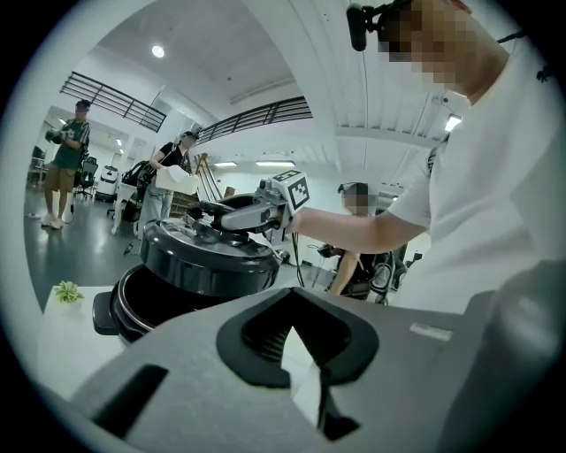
Do you have the lid in sight? True or false?
Answer:
True.
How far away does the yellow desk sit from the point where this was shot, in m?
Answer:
I can't find the yellow desk in this picture.
What's the camera depth reading for the spot at [187, 274], in m?
Answer:
It's roughly 0.12 m from the lens.
How far into the scene is the spot at [363, 158], counting from the camera, in m?
Answer:
Maybe 2.44 m.
